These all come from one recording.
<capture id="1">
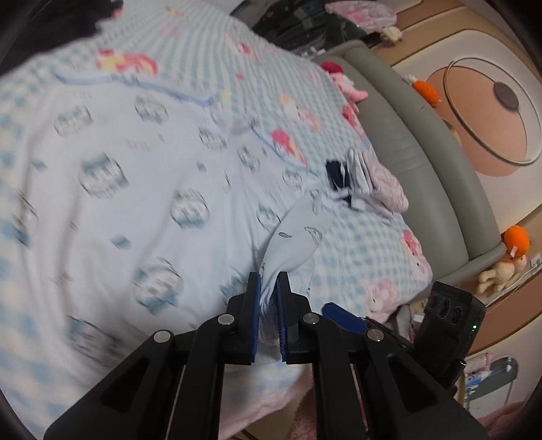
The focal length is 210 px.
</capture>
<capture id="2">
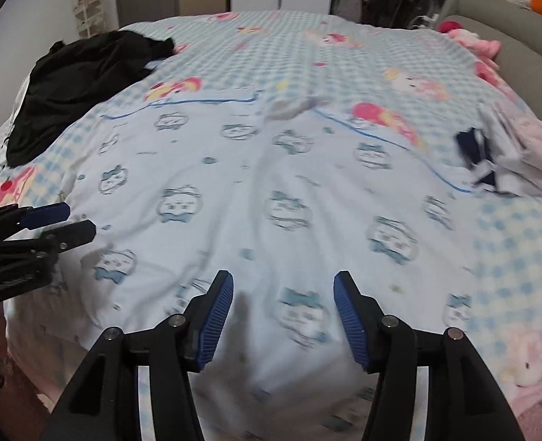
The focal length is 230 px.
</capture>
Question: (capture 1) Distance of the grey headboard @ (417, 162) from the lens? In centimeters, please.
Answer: 72.1

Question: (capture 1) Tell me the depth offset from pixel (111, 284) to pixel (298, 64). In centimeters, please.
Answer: 67.0

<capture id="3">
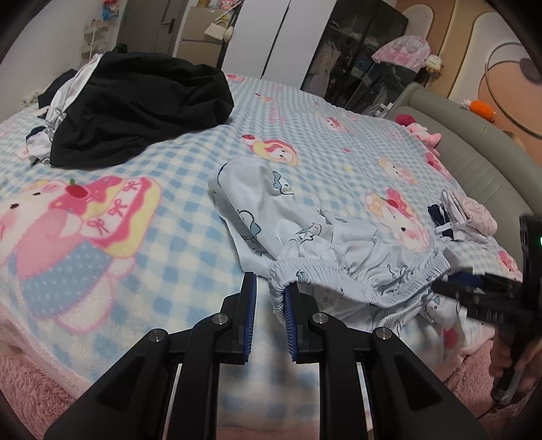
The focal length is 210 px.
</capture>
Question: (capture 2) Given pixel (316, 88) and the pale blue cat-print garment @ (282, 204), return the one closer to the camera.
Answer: pale blue cat-print garment @ (282, 204)

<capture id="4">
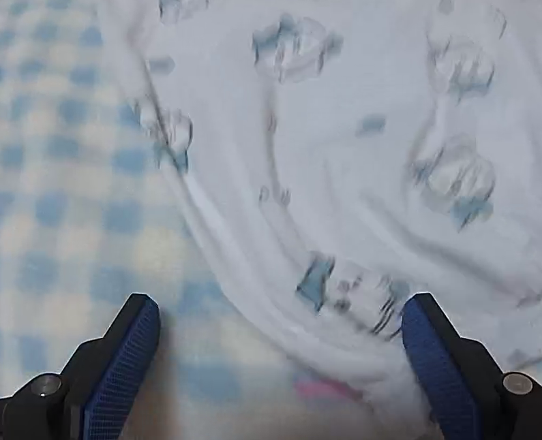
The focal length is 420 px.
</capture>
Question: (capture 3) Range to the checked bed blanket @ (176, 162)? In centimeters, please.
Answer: 25.2

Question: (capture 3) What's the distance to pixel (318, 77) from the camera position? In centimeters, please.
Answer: 163.5

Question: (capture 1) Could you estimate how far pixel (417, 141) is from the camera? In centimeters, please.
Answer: 74.7

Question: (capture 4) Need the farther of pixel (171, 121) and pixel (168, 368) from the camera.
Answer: pixel (171, 121)

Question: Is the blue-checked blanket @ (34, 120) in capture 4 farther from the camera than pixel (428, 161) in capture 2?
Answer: no

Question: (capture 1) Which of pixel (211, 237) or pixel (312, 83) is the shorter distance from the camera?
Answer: pixel (211, 237)

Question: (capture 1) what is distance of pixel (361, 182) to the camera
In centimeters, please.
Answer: 42.3

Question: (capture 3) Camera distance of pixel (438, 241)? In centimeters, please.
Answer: 37.7

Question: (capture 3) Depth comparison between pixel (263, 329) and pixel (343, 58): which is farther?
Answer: pixel (343, 58)

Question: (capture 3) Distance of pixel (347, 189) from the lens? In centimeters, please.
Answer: 37.7

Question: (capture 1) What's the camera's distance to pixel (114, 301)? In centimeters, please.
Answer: 10.5

